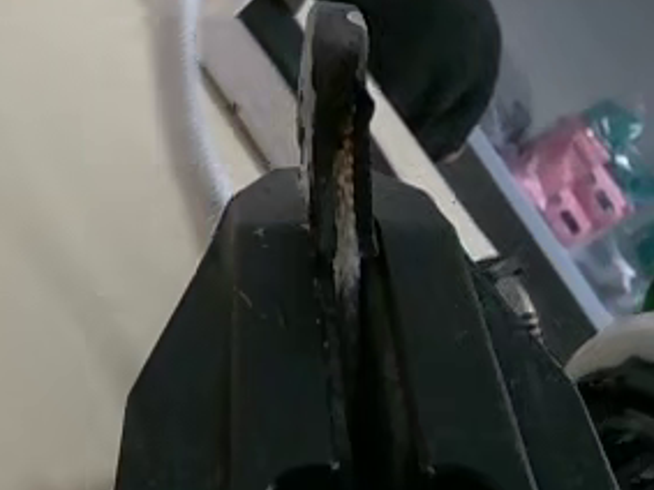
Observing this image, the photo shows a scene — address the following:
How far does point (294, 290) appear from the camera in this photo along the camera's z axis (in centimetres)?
7.1

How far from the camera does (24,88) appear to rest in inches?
8.54

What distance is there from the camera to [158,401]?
66 millimetres

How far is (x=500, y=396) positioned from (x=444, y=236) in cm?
1.7

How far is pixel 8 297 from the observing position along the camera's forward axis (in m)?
0.175

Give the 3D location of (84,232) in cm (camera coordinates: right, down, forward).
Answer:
(-5.7, -0.3, 21.0)

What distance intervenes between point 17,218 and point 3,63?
48 millimetres

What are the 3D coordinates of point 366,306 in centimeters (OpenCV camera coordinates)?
(0.3, 0.5, 7.4)

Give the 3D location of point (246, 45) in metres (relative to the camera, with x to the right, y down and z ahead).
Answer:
(-0.030, -0.074, 0.331)

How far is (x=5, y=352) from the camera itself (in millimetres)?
167

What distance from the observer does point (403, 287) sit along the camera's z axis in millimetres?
72

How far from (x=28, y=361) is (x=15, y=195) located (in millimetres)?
41

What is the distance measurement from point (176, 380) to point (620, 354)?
0.176 metres

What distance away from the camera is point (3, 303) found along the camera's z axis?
0.173m

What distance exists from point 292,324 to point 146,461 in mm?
14

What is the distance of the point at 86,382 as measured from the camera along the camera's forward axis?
0.184m

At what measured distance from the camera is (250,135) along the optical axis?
1.119ft
